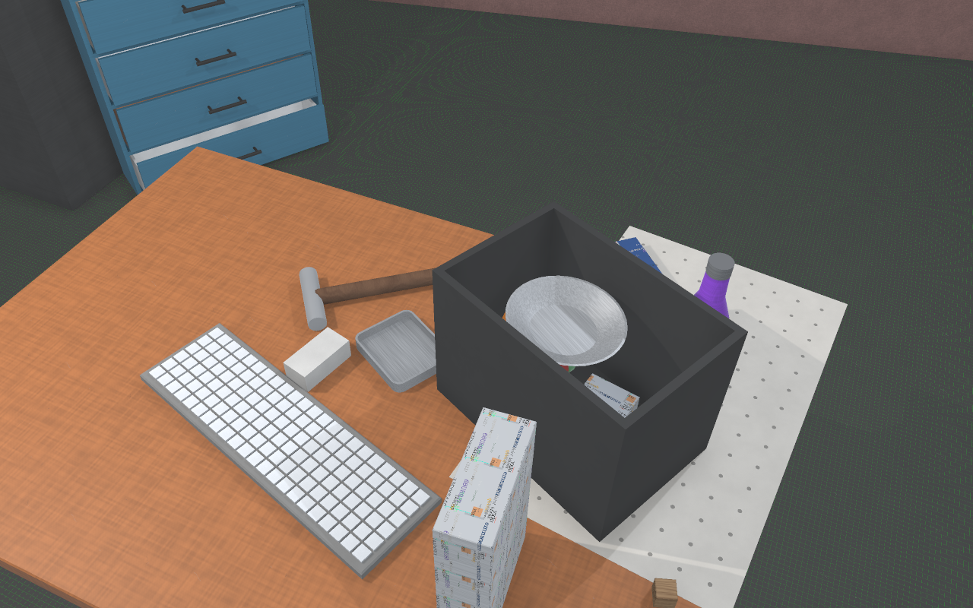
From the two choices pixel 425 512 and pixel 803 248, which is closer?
pixel 425 512

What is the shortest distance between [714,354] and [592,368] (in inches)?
11.26

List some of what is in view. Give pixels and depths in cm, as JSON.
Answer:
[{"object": "plate", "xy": [568, 319], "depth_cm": 99.3}, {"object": "block", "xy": [664, 593], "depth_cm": 88.2}]

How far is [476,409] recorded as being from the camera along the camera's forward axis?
1038 mm

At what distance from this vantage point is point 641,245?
1289mm

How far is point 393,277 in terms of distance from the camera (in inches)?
48.10

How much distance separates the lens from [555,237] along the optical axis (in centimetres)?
106.2

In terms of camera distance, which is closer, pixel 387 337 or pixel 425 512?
pixel 425 512

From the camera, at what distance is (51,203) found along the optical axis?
239.6 centimetres

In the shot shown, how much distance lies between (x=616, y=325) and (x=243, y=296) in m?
0.577

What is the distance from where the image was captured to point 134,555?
0.927 m

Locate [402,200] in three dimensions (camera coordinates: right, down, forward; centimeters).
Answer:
(-25.2, -31.1, 244.2)

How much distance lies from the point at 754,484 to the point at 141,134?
1957mm

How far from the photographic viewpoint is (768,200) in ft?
8.112

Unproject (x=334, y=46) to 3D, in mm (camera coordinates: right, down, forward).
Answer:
(-579, -978, 3098)

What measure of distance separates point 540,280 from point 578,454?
0.231 metres

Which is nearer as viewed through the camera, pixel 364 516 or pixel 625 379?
pixel 364 516

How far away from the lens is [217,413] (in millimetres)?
1051
